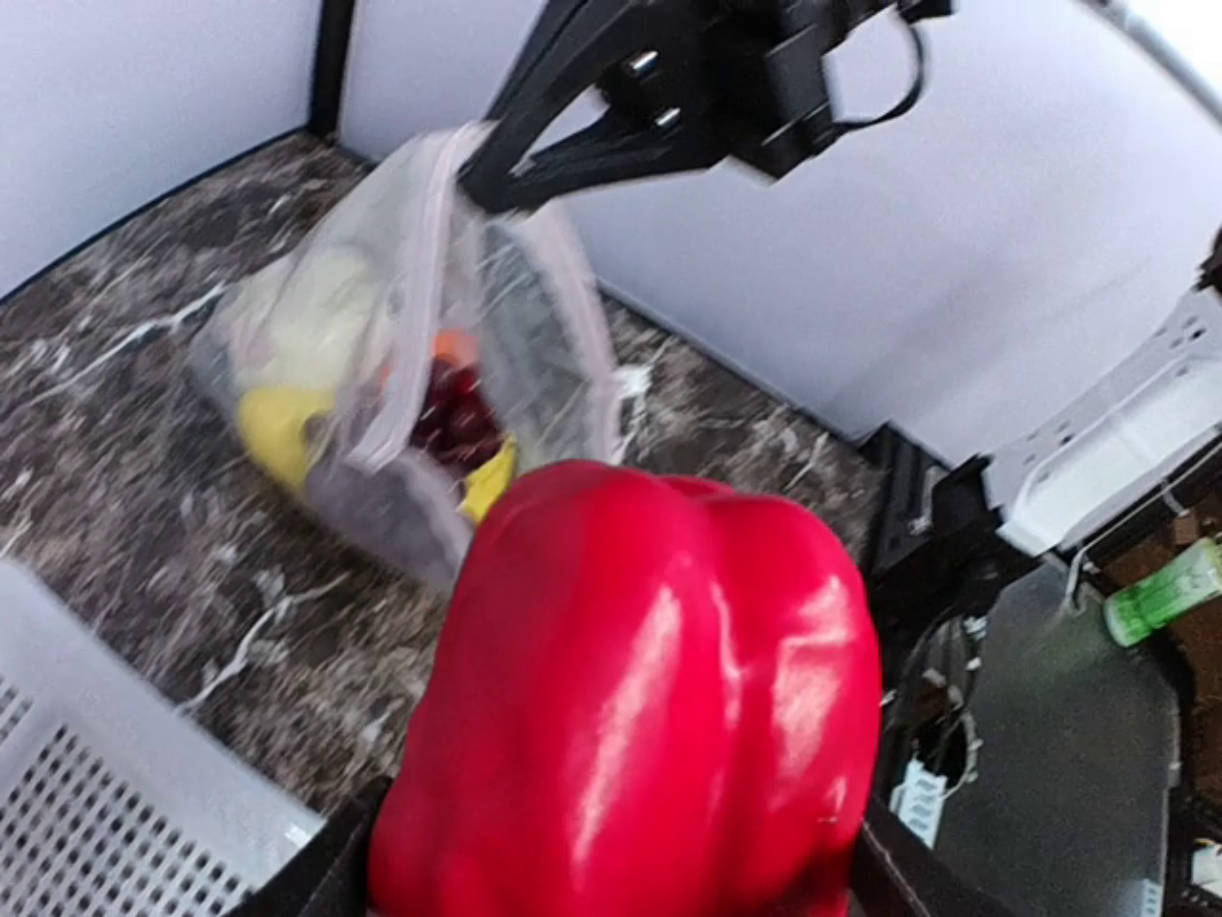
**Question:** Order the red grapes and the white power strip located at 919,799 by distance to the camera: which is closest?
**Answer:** red grapes

